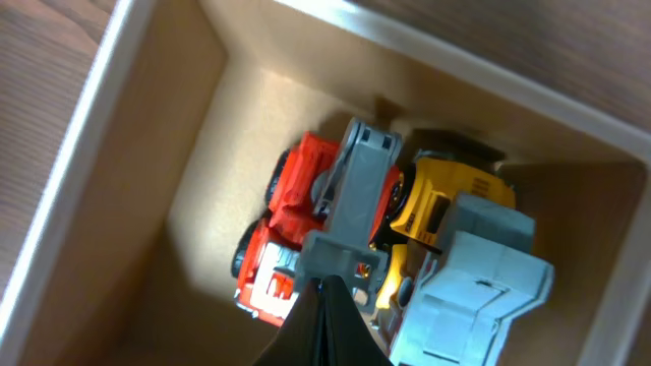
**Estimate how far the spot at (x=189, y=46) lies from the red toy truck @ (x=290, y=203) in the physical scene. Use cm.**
about 8 cm

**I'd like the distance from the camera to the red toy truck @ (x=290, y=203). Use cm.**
about 14 cm

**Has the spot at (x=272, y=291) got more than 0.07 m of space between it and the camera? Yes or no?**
yes

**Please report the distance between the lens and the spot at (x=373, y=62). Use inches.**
about 5 in

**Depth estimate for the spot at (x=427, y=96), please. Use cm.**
about 13 cm

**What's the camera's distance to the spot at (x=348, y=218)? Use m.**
about 0.11 m

